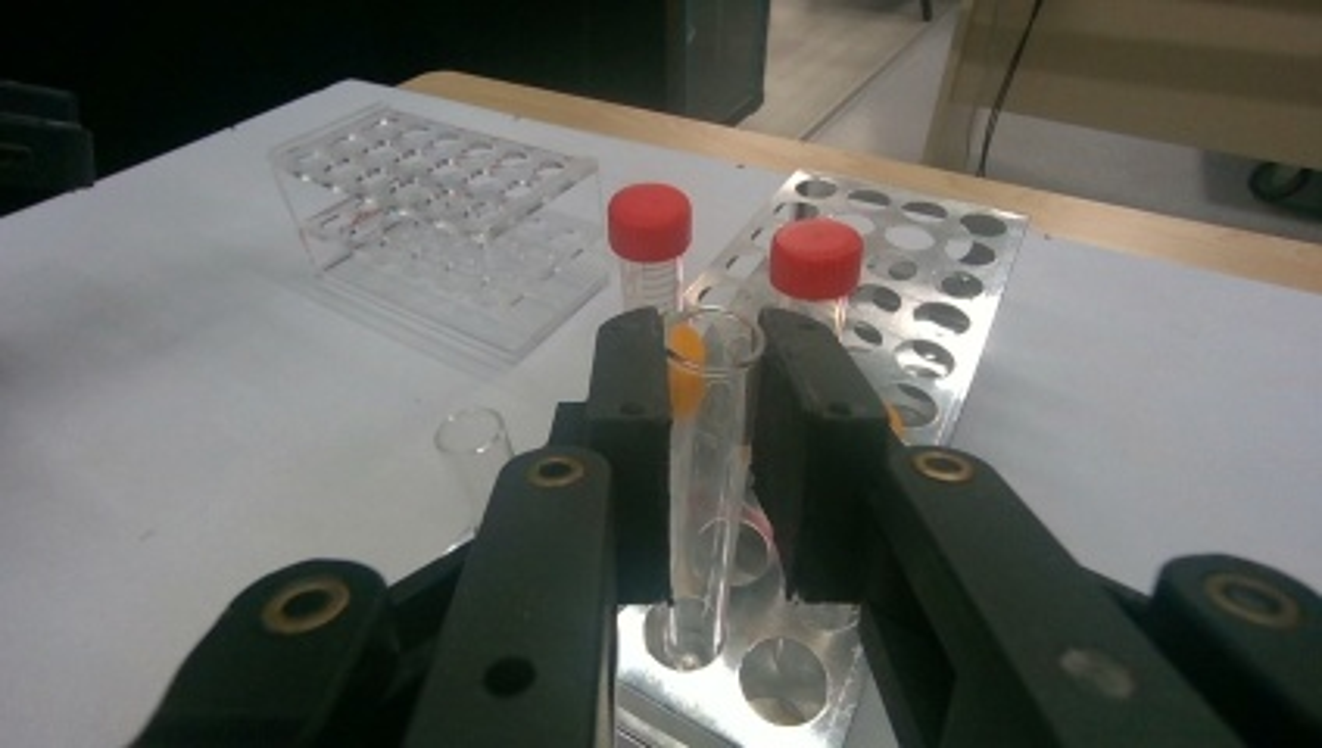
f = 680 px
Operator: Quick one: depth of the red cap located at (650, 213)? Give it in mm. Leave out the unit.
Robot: 165
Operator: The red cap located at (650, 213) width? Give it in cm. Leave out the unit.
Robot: 2.0
